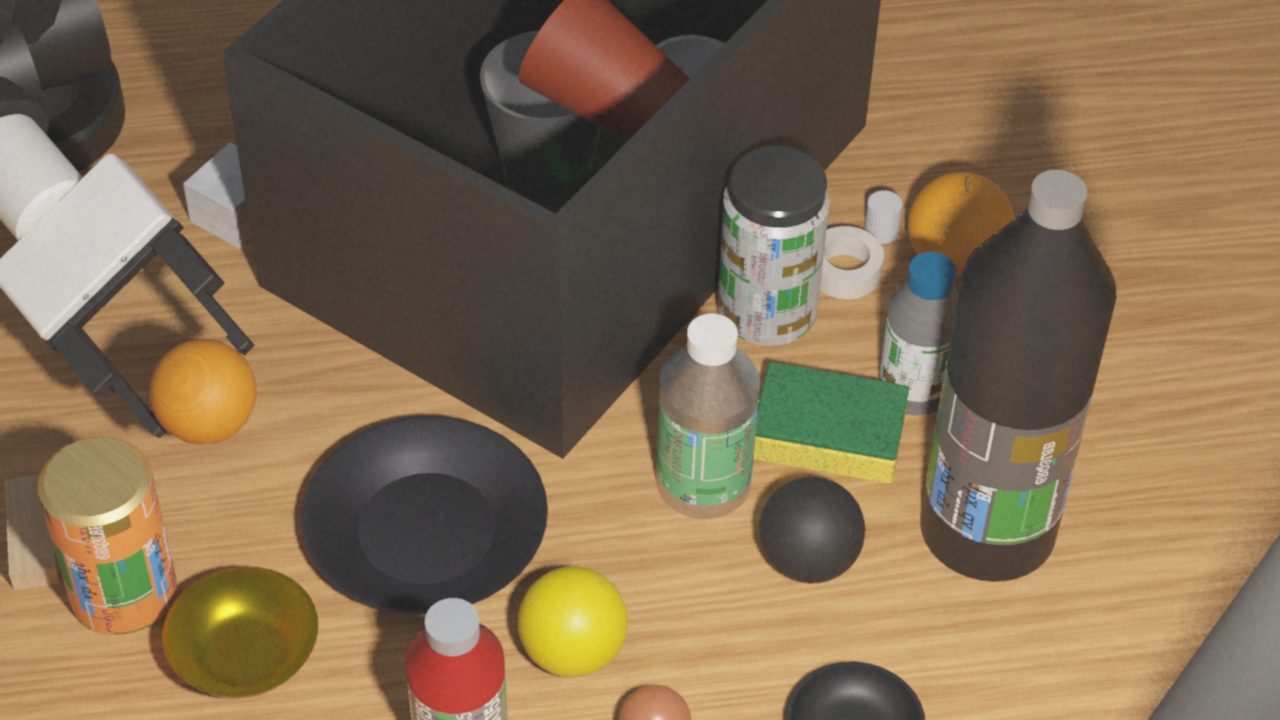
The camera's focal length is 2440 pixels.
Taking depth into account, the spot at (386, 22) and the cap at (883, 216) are 0.37 meters apart.
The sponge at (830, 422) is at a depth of 1.58 meters.
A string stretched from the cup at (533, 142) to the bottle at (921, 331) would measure 0.31 meters.
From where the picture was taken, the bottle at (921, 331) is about 1.56 meters away.
